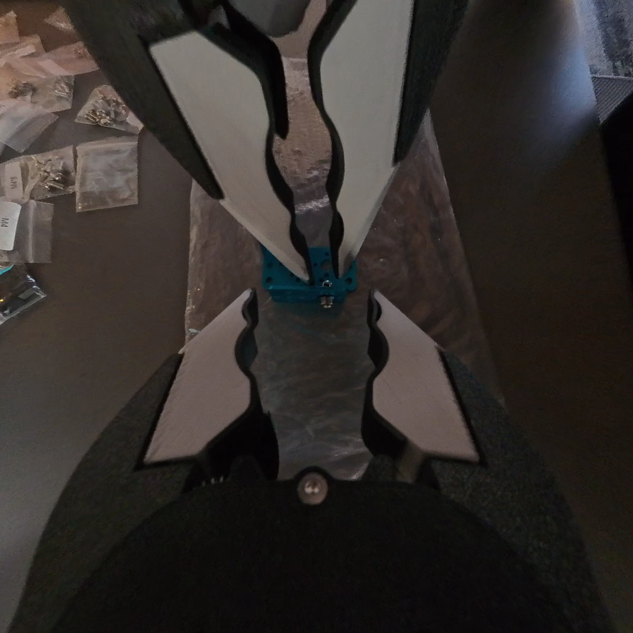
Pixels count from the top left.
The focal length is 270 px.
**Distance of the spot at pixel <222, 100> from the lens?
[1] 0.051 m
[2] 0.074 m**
[2] 0.074 m

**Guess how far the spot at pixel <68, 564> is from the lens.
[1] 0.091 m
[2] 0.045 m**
[2] 0.045 m

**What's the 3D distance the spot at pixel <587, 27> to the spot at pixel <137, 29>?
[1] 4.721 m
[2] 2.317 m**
[2] 2.317 m

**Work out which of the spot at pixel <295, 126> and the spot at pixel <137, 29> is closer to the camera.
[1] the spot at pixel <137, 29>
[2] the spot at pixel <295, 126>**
[1] the spot at pixel <137, 29>

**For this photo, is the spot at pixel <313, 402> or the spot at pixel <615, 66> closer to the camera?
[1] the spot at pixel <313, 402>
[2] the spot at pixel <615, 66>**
[1] the spot at pixel <313, 402>

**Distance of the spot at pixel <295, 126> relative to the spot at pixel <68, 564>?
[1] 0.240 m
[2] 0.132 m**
[1] 0.240 m

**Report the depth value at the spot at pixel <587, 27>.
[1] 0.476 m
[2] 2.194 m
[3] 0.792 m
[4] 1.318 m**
[4] 1.318 m

